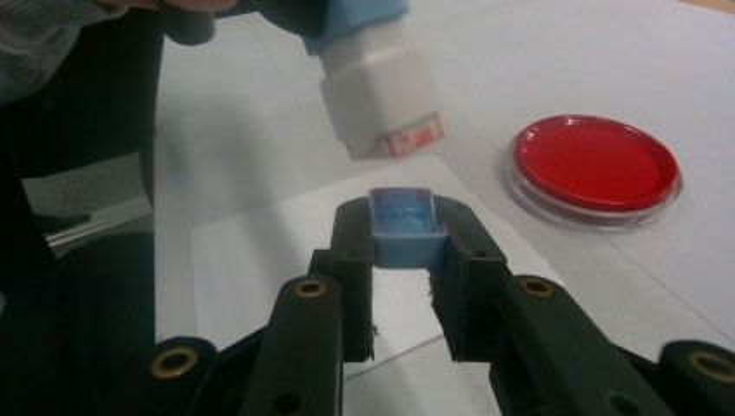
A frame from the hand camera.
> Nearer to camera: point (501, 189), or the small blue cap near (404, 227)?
The small blue cap near (404, 227).
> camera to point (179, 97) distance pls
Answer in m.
Approximately 0.31 meters.
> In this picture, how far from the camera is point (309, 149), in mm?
Roughly 244 millimeters.
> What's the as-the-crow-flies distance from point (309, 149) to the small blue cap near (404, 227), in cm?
17 centimeters or so.
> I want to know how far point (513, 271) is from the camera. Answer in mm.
I'd estimate 164 millimeters.
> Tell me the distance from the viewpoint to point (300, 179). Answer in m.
Close to 0.22 meters.
